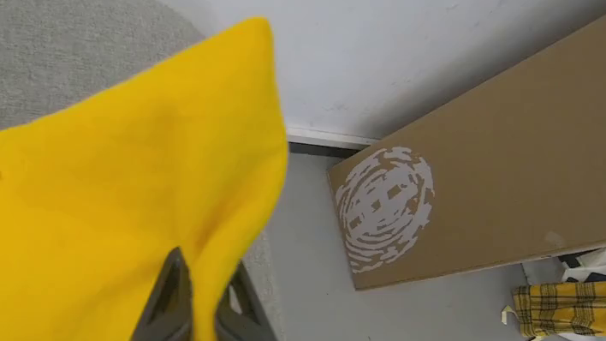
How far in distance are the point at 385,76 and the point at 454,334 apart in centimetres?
57.1

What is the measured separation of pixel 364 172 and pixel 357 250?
0.469 ft

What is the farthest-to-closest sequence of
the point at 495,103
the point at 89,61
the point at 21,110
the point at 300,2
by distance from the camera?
the point at 495,103 → the point at 300,2 → the point at 89,61 → the point at 21,110

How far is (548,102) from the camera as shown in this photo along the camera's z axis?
0.601 meters

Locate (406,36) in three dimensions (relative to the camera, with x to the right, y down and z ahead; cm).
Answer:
(12.6, -17.0, 59.5)

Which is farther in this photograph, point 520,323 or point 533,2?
point 520,323

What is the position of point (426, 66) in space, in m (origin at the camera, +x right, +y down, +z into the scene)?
(0.172, -0.149, 0.678)

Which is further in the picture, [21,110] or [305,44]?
[305,44]

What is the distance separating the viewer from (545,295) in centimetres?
104.2

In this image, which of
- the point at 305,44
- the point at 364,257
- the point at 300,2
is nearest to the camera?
the point at 300,2

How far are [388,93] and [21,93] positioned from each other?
0.602 m

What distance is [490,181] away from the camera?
645 mm

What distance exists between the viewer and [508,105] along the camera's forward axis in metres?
0.634

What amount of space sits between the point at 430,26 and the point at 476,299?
0.672 meters

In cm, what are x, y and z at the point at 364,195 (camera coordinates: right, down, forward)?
(10.4, 4.7, 80.2)

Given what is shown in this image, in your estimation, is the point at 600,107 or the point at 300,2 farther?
the point at 600,107

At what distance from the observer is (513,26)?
2.073 ft

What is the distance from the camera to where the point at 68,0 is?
0.261m

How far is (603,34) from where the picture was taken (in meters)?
0.566

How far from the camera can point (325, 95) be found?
69.3 centimetres

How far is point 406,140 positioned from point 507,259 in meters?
0.230

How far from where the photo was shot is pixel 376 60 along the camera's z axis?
0.632 metres

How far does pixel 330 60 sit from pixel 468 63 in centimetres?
22.1
